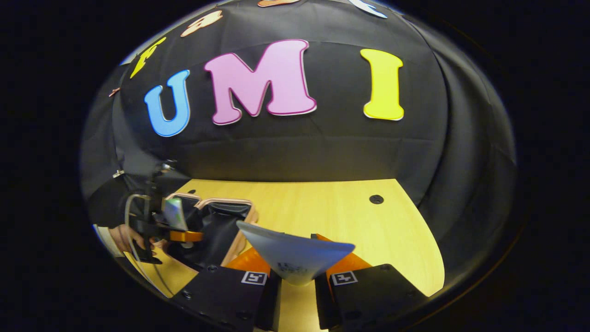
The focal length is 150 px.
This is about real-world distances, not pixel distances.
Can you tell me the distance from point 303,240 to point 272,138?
45.1 cm

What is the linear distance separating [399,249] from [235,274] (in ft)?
1.30

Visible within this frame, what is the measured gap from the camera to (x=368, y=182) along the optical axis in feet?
1.85

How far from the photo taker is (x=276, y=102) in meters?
0.40

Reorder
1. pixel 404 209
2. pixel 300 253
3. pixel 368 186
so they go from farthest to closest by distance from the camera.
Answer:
1. pixel 368 186
2. pixel 404 209
3. pixel 300 253

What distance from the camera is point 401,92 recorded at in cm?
34.3

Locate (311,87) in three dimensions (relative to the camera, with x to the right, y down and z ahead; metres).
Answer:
(0.047, -0.276, 0.372)

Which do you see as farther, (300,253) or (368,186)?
(368,186)

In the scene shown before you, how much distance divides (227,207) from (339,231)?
0.36 m

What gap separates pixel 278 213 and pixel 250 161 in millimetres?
245

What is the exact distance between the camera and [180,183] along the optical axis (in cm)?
63.9

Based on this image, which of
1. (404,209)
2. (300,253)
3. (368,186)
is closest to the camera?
(300,253)

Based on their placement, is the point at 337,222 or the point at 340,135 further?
the point at 340,135

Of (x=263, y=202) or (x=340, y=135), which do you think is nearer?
(x=340, y=135)

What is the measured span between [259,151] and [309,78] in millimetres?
332

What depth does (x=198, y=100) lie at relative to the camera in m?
0.38

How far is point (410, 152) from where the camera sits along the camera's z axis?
467mm

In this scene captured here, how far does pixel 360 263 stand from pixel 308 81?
0.47 metres

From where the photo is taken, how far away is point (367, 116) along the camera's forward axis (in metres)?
0.41

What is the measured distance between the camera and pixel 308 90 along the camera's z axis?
0.38 meters

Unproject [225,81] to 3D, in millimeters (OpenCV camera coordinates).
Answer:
(-226, -323, 350)

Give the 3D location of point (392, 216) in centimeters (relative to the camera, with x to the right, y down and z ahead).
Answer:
(30.8, 16.8, 37.5)

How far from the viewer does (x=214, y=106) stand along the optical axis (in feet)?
1.32
